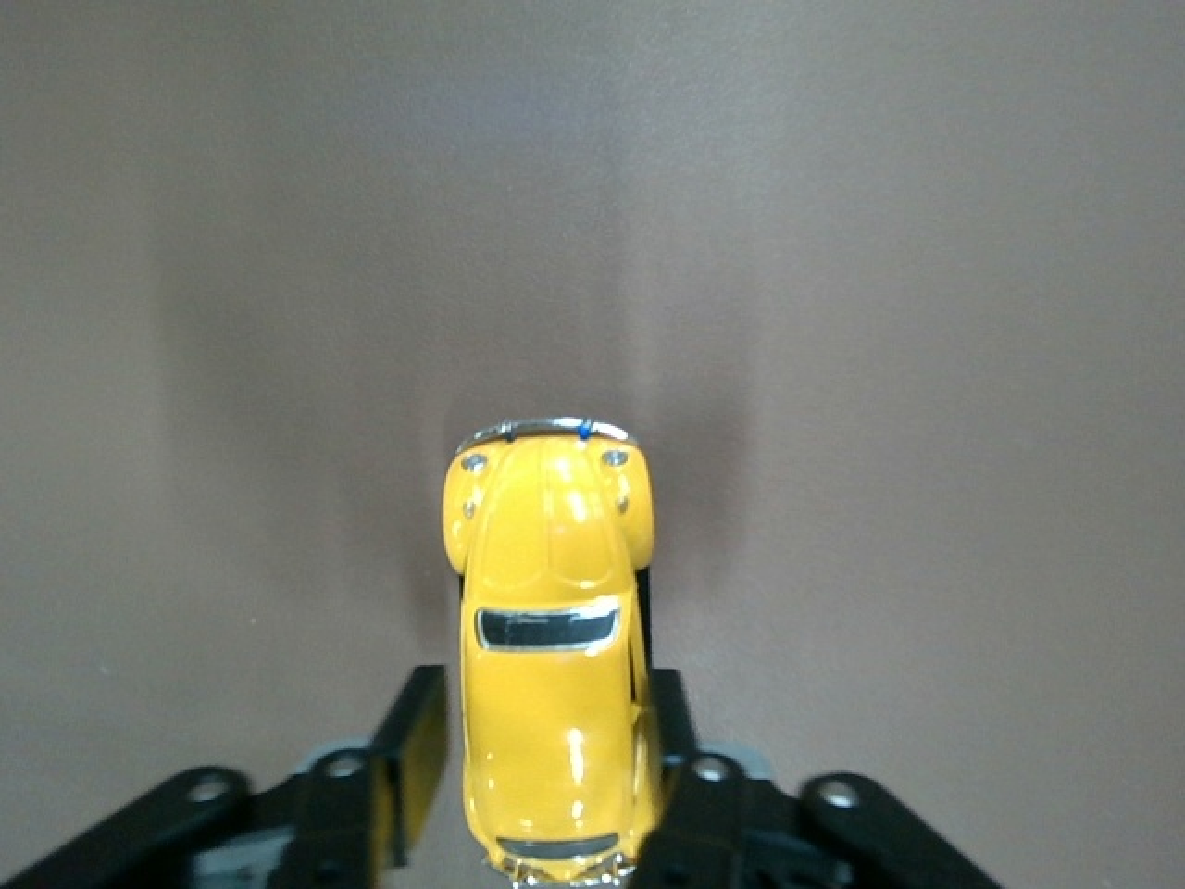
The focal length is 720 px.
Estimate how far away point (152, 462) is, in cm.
16.9
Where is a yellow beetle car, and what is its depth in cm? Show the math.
Position in the image: (548, 517)
Edges: (461, 654), (646, 649)
Size in the image = √((646 − 461)² + (654 − 649)²) = 185 px
Physical size ≈ 3.9 cm
Depth = focal length × physical size ÷ size in the image = 720 × 3.9 ÷ 185 = 15.2 cm
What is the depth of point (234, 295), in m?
0.166
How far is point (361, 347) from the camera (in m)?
0.167
